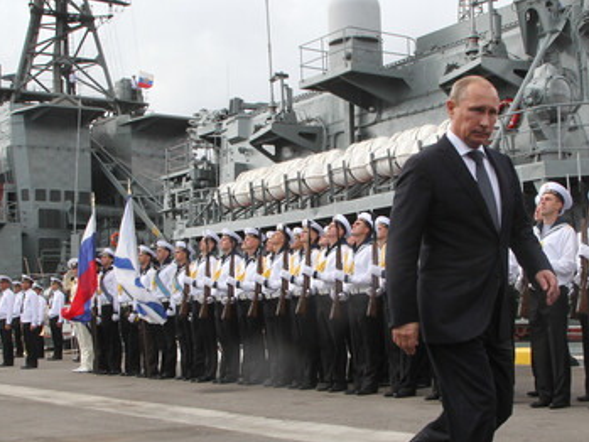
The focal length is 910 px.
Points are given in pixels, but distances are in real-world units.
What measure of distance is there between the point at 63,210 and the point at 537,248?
28316 millimetres

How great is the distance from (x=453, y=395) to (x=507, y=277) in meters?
0.50

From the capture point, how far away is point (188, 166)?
26.1 m

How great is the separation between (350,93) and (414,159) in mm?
15667

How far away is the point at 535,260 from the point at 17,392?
27.3ft

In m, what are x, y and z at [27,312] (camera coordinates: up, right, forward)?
(-1.70, -4.90, 17.22)

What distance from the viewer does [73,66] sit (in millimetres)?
36640

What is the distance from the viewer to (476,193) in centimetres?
330

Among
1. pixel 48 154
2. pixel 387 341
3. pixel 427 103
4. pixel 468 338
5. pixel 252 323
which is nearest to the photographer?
pixel 468 338

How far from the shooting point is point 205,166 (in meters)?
23.7

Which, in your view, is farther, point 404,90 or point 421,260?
point 404,90

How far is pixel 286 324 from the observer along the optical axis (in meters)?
10.1

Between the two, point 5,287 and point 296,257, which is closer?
point 296,257

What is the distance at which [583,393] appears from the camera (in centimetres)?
791

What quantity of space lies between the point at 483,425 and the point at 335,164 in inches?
543

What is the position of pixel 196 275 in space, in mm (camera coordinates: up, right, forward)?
(-676, -1198, 11333)

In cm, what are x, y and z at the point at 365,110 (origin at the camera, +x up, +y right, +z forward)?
(235, 151, 1929)

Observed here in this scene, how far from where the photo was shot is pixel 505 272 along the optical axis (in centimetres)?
334

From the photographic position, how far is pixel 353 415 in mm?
6914

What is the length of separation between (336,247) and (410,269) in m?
5.83

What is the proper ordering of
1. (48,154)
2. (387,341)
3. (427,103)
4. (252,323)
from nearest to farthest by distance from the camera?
(387,341), (252,323), (427,103), (48,154)

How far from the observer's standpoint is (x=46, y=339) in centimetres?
2161

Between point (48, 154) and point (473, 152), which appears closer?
point (473, 152)
